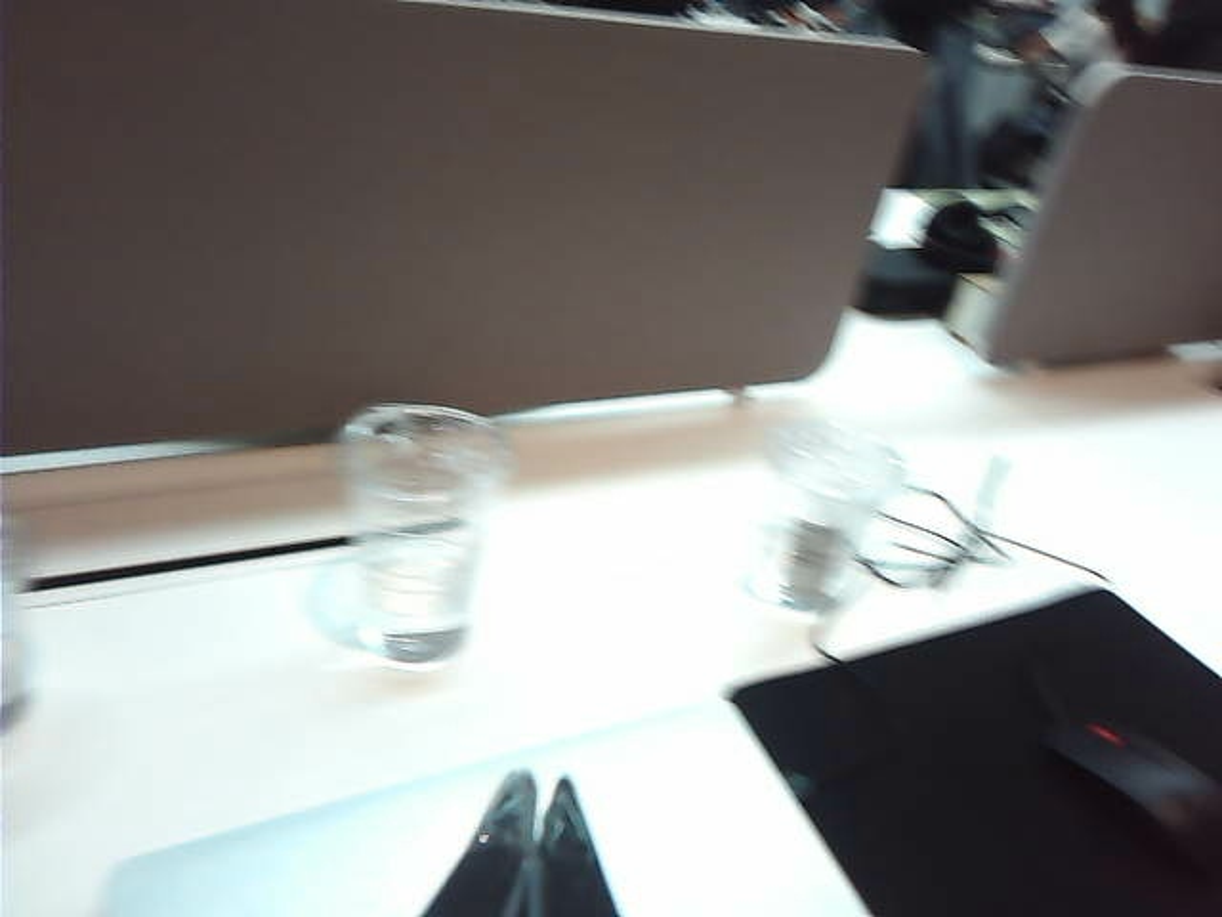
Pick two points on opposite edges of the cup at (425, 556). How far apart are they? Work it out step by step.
Physical span ≈ 16.0 cm
Edges: (425, 405), (425, 665)
Apparent span = 665 - 405 = 260 px
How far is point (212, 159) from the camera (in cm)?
56.3
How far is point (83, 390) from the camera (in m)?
0.619
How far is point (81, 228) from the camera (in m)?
0.557
